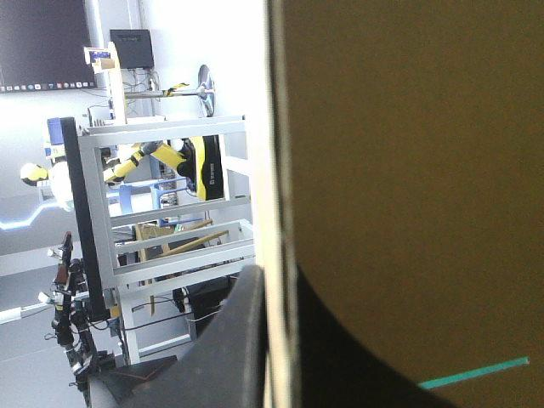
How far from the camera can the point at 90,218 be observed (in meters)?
1.575

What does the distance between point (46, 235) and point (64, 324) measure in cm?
207.0

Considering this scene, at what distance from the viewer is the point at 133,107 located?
12.253 feet

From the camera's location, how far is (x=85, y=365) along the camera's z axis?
1940mm

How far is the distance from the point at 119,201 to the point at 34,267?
101.6cm

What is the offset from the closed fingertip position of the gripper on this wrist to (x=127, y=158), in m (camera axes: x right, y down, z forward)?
(-1.075, -0.218, 3.074)

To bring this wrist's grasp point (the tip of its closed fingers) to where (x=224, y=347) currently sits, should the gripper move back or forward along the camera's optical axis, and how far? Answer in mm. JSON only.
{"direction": "back", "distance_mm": 44}

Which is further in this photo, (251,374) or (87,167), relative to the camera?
(87,167)

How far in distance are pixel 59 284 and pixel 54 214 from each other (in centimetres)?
202.5

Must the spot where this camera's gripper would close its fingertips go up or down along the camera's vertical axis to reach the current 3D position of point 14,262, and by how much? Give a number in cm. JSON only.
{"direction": "down", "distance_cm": 63.4}

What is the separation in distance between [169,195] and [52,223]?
1098 mm

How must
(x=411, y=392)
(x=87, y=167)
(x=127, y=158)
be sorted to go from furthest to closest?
(x=127, y=158) > (x=87, y=167) > (x=411, y=392)

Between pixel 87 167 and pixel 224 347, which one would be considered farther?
pixel 87 167

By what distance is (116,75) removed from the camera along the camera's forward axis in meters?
3.292

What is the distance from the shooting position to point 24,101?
351.6cm

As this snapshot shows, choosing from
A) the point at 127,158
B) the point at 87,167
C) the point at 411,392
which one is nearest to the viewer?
the point at 411,392

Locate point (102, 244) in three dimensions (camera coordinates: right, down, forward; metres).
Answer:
(-0.632, 0.233, 1.606)

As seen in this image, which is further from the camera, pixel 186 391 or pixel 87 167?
pixel 87 167

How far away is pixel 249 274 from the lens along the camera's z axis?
0.107m

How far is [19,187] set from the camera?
3.554 m

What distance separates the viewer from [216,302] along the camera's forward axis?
2384 millimetres

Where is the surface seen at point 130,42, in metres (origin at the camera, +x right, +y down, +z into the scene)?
(-1.251, -1.278, 3.828)

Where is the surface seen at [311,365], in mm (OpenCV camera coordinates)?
(7, 30, 69)

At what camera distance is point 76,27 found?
142.67 inches

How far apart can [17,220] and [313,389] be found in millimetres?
4113

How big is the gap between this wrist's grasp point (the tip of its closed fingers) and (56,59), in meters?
4.037

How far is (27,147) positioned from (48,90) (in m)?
0.508
